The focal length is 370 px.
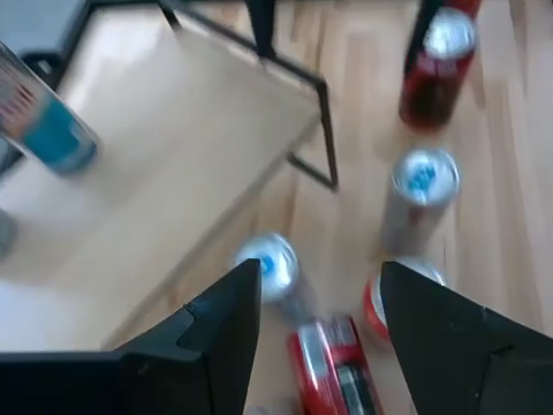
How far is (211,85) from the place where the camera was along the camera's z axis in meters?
0.345

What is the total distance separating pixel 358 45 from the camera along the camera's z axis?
525 mm

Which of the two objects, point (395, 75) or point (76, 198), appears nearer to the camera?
point (76, 198)

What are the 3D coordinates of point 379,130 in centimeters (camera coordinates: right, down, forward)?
(12.8, -9.5, 46.1)

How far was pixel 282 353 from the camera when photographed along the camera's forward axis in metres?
0.376

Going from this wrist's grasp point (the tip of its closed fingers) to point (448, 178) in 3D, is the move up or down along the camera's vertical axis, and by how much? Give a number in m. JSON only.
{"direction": "up", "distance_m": 0.043}

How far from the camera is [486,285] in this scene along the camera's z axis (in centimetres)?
36.6

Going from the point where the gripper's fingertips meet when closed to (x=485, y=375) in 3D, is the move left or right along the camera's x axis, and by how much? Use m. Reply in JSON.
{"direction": "right", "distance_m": 0.020}

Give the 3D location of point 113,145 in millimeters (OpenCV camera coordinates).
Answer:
(-145, -55, 337)

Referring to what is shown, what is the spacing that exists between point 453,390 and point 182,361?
0.164ft

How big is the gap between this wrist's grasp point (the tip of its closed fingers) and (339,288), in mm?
295

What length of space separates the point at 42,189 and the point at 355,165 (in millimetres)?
324

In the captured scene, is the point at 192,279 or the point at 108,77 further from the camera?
the point at 108,77

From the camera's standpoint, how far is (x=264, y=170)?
0.977ft

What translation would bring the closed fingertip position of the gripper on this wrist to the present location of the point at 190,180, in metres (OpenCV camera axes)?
(-0.083, -0.042, 0.198)

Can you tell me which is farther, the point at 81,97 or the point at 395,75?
the point at 81,97

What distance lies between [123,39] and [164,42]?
0.296 m

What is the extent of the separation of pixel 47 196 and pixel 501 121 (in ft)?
1.605

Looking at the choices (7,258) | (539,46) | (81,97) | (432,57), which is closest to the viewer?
(7,258)

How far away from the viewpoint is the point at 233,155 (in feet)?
1.015

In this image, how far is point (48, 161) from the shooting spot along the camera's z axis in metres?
0.311

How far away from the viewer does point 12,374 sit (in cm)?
3.5

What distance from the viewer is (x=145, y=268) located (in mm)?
281

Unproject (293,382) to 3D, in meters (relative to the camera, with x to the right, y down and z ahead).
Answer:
(0.016, 0.171, 0.363)

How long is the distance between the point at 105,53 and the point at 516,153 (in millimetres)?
617

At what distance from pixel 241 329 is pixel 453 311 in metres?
0.043

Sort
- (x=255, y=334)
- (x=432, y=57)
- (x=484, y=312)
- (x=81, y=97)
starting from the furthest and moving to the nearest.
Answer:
(x=81, y=97), (x=432, y=57), (x=255, y=334), (x=484, y=312)
